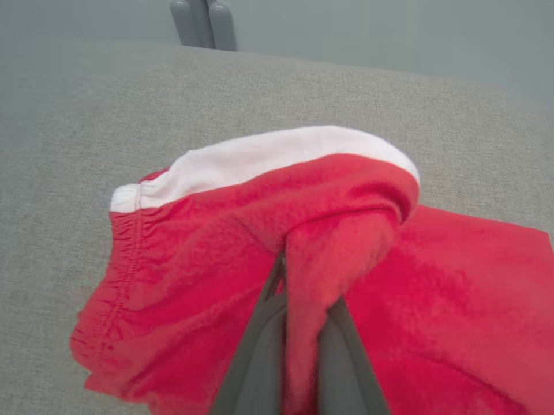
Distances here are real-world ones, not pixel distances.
**Give me the direct distance from the spot at 4,210 to the spot at 297,44.**
about 54.8 cm

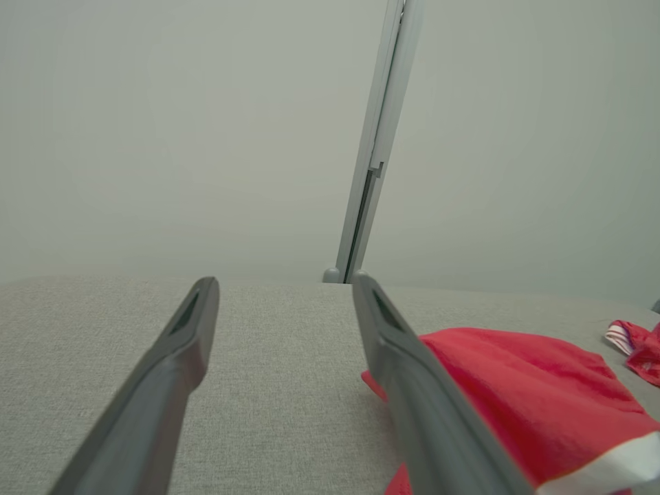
**Give me the direct distance from the spot at 597,204 to the spot at 367,430.**
about 94.4 cm

